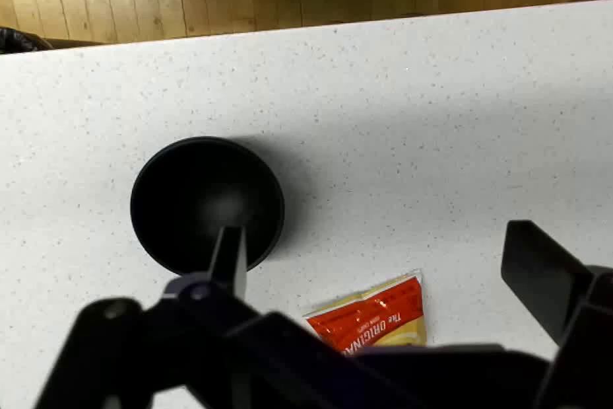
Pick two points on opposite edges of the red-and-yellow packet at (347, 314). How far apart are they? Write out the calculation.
Actual span ~ 11.7 cm
Edge pixels: (305, 319), (423, 307)
Span in pixels = sqrt((423 - 305)**2 + (319 - 307)**2) = 119 px
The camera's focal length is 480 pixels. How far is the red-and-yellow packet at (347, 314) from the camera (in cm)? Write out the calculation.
Distance = focal length * actual span / span in pixels = 480 * 11.7 / 119 = 47.2 cm
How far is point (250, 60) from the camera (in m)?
0.407
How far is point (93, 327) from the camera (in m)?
0.100
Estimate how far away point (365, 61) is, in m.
0.412
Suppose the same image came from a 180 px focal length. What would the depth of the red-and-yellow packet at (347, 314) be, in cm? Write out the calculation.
Distance = focal length * actual span / span in pixels = 180 * 11.7 / 119 = 17.7 cm
